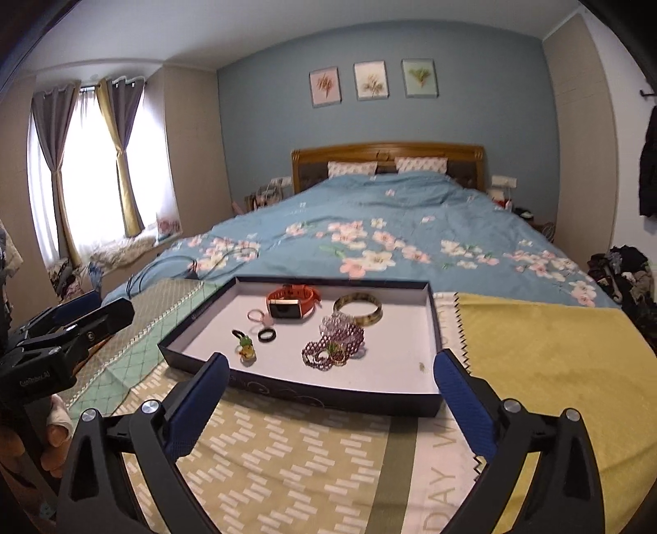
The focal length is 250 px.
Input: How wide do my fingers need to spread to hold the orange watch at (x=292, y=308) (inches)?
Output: 2.6 in
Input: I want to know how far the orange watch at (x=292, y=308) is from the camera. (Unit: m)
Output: 0.316 m
